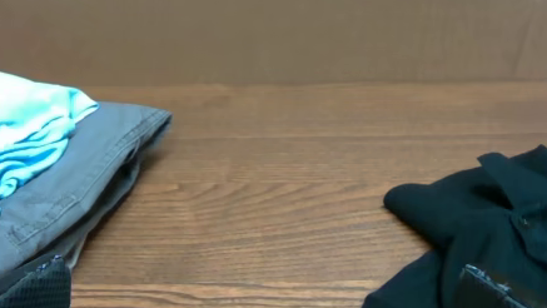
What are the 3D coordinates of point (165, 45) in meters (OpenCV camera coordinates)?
(-0.156, -0.157, 0.579)

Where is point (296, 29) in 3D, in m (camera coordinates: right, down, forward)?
(0.031, -0.176, 0.566)

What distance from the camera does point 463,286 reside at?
9.4 cm

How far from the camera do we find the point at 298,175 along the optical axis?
1.370ft

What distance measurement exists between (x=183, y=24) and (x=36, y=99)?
0.838ft

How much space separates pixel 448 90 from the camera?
0.586 m

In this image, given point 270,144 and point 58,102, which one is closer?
point 58,102

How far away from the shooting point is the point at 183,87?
607 millimetres

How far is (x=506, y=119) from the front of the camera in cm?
51.6

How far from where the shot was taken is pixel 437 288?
0.284 meters

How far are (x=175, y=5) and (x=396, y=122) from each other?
332 millimetres

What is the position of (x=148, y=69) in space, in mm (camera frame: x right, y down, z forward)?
(-188, -127, 600)

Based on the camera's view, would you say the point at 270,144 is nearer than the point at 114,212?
No

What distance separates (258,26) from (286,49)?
5.1cm

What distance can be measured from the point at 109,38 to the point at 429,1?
45.1cm

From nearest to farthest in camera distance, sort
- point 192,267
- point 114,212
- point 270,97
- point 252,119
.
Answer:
point 192,267
point 114,212
point 252,119
point 270,97

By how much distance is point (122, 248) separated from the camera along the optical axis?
33.3cm

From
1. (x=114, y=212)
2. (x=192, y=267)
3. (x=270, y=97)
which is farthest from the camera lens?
(x=270, y=97)

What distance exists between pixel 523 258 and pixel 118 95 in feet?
1.713

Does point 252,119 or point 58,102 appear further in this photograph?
point 252,119

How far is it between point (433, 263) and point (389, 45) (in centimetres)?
36.5

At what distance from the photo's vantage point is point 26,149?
32.3 cm

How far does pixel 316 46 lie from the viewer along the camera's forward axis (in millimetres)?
582
